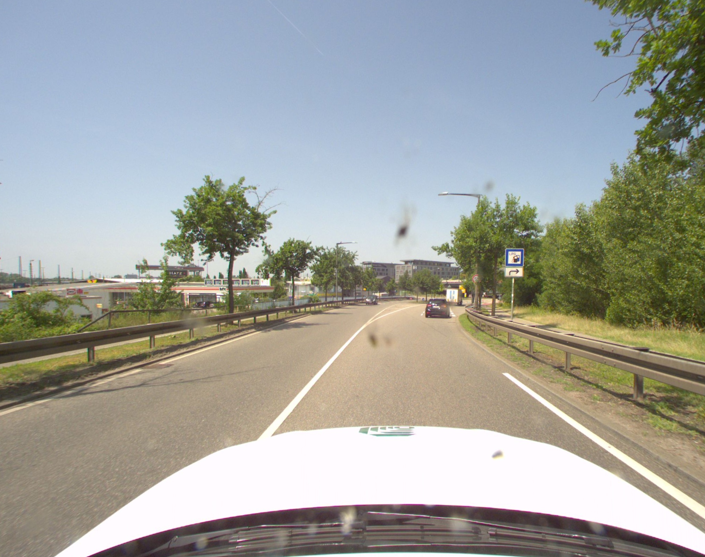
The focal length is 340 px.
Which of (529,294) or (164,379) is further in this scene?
(529,294)

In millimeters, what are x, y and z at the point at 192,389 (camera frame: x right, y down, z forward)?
(-2670, 1857, 5928)

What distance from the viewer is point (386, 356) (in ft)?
28.8

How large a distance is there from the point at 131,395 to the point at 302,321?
15.4m

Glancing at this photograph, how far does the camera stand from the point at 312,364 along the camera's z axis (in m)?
7.90

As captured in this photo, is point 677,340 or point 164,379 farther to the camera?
point 677,340

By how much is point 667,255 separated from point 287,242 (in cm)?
2560

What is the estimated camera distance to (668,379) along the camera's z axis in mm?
3400

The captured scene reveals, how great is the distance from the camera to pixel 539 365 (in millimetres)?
6806

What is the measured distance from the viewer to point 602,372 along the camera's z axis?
5880mm

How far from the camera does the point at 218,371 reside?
7.44 m

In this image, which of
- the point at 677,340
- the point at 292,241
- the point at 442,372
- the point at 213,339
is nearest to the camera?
the point at 442,372

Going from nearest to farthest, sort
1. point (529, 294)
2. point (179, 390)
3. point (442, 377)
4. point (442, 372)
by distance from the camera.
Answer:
point (179, 390), point (442, 377), point (442, 372), point (529, 294)

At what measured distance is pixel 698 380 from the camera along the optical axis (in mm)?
3038

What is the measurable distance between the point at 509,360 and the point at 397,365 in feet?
8.46

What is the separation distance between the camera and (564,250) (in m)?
17.3

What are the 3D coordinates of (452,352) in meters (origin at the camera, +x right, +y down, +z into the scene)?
(2.84, 2.05, 9.32)

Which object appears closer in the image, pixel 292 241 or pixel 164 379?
pixel 164 379

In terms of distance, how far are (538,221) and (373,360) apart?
11058 mm

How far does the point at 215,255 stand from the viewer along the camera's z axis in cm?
1600

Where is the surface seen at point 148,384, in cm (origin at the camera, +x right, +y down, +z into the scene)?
(-366, 190, 642)

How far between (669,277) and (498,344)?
7510 millimetres

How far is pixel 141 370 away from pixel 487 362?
24.9 ft
